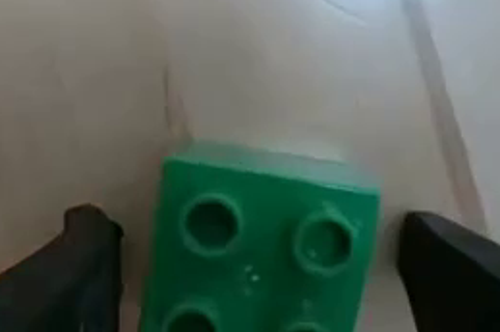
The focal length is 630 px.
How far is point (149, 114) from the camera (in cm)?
10.0
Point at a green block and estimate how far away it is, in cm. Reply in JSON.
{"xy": [265, 215], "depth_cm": 8.6}
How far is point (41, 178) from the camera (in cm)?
10.2
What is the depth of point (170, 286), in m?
0.087
